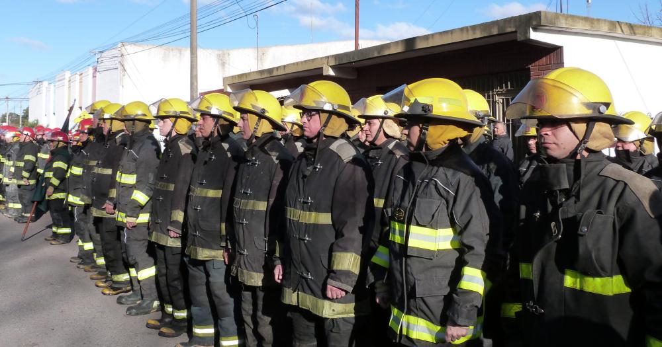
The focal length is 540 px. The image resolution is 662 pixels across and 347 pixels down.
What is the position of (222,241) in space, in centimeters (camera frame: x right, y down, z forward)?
(-105, 66, 523)

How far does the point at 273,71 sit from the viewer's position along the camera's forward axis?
16.0m

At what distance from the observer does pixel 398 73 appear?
39.7 feet

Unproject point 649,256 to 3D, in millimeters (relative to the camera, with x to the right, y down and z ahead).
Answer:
(1333, 349, 2270)

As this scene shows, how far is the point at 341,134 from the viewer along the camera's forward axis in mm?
4371

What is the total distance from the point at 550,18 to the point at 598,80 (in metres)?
5.95

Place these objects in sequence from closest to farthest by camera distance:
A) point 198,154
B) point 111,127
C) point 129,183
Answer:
point 198,154
point 129,183
point 111,127

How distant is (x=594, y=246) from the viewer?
93.1 inches

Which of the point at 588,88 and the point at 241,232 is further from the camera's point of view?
the point at 241,232

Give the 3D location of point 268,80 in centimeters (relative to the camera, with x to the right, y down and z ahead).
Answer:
(-198, -295, 1714)

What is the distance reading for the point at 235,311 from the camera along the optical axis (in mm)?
5504

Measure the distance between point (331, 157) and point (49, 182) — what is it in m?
10.4

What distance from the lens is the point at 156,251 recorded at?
6465mm

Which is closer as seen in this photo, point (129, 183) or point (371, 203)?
point (371, 203)

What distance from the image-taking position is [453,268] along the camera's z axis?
10.1ft

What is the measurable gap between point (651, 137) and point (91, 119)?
32.8ft

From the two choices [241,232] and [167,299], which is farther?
[167,299]

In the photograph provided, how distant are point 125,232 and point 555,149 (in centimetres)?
583

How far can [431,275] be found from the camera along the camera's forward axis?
3051 millimetres

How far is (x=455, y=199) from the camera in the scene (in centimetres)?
306

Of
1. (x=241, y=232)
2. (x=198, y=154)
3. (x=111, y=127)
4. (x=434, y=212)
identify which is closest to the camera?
(x=434, y=212)

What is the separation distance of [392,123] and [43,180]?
10.6m

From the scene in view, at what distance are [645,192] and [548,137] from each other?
0.50 meters
